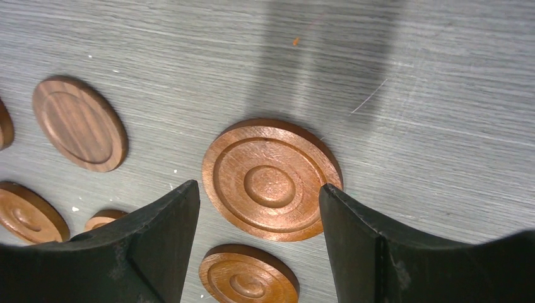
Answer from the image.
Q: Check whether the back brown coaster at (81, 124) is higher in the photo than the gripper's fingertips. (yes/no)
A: yes
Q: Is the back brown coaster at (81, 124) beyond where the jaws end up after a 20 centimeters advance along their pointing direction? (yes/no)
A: no
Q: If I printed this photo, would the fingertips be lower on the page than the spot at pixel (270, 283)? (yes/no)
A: no
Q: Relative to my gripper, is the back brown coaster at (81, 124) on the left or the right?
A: left
